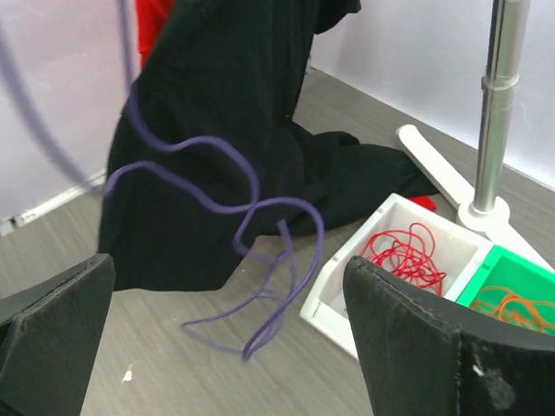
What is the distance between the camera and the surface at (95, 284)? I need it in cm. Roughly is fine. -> Looks like 13 centimetres.
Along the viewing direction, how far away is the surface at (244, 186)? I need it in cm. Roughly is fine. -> Looks like 40 centimetres.
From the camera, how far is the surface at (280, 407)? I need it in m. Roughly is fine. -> 0.41 metres, roughly.
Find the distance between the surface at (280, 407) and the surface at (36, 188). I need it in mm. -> I'd say 557 millimetres.
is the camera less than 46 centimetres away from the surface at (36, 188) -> no
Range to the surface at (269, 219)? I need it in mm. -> About 437 millimetres from the camera.
